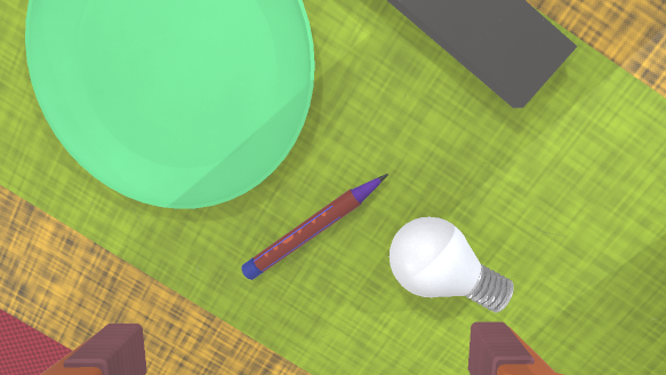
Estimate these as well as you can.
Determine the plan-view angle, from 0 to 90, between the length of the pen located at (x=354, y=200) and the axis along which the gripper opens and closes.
approx. 37°
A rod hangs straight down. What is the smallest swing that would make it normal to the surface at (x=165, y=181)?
approx. 20°
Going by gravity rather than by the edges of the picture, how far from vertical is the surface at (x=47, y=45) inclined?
approx. 66°
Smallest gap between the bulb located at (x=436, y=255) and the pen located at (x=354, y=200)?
approx. 2.1cm
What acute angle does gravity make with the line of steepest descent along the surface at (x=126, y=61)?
approx. 90°
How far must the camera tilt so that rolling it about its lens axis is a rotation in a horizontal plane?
approx. 13°
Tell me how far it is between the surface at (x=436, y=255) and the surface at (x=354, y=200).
approx. 4.7cm
